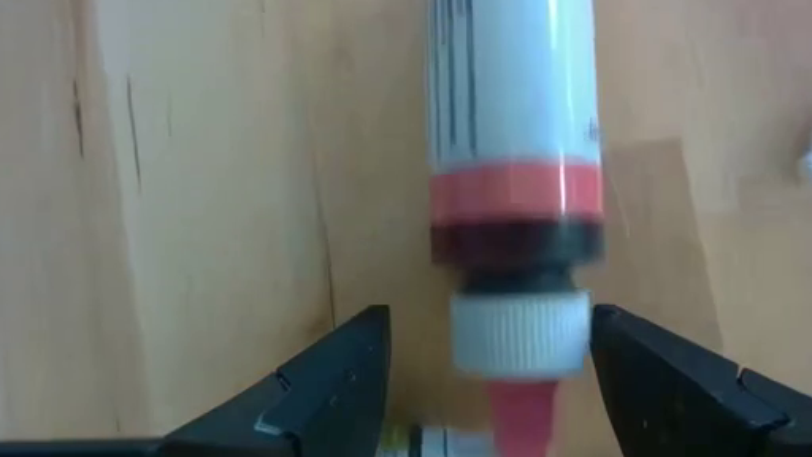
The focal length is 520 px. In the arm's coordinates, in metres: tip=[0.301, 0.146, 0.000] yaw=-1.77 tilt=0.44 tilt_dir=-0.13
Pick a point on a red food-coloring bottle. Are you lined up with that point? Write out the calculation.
Red food-coloring bottle: at (514, 137)
Where the gripper would land: (505, 334)
Error right in the picture: about 0.001 m
Error up in the picture: about 0.036 m
Picture right, in the arm's axes = (cos(yaw), sin(yaw)) = (cos(-1.77), sin(-1.77)) = (-0.198, -0.980)
Picture up, in the arm's axes = (-sin(yaw), cos(yaw)) = (0.980, -0.198)
Move = error right * picture right + error up * picture up = 0.001 * (-0.198, -0.980) + 0.036 * (0.980, -0.198) = (0.035, -0.008) m
Goal = tip + move = (0.301, 0.146) + (0.035, -0.008) = (0.336, 0.138) m
Distance to move = sqrt(0.035^2 + (-0.008)^2) = 0.036 m
Lined up (within 0.02 m)? 0.036 >= 0.02, so no
